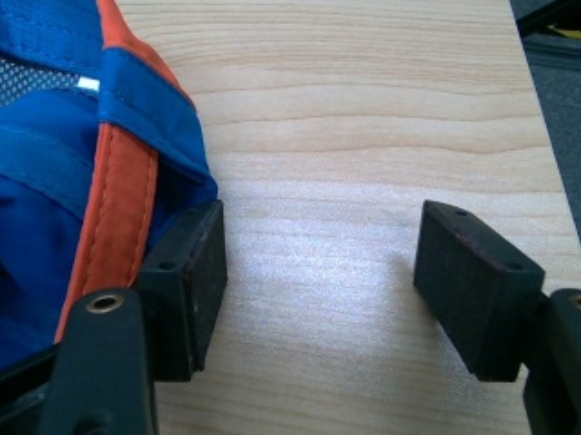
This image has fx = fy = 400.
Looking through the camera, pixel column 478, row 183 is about 127 millimetres away.
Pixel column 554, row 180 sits 127 millimetres from the camera.
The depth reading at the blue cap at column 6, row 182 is 75 millimetres.
